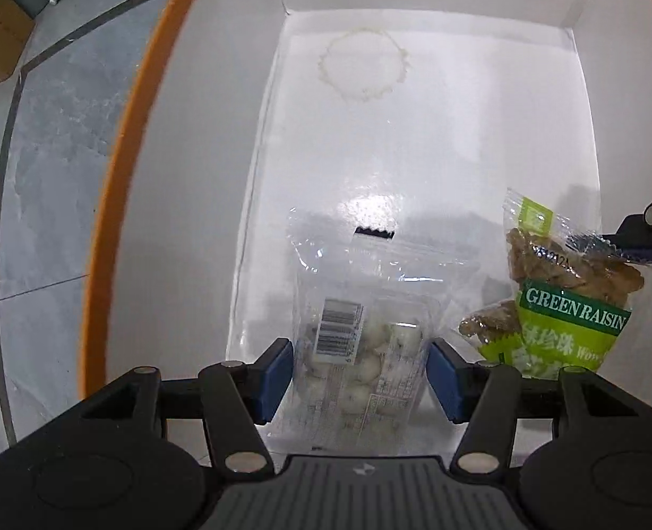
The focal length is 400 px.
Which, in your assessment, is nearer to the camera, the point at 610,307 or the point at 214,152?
the point at 610,307

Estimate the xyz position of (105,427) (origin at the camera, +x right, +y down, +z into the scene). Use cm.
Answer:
(-4.5, 3.3, 6.7)

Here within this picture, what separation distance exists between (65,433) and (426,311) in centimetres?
12.0

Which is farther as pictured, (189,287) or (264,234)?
(264,234)

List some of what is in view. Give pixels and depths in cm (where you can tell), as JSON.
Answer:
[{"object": "clear bag", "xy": [362, 356]}, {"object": "orange-rimmed box", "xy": [123, 196], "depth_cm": 12.0}]

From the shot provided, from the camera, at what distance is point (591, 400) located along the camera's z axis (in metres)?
0.07

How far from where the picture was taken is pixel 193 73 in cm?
14.8

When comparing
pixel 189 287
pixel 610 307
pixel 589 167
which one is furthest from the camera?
pixel 589 167

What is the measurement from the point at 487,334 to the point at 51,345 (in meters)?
0.94

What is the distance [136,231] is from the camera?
12.7cm

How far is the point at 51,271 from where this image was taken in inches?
30.27

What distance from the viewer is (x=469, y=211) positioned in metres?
0.21

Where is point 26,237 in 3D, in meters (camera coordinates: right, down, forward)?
(-0.774, -0.063, 0.806)

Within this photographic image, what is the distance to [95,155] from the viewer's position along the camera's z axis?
787 mm

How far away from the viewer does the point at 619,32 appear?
0.480 ft

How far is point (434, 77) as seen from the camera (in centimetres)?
22.4

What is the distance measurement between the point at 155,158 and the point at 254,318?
115 mm

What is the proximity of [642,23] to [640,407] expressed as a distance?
184 mm
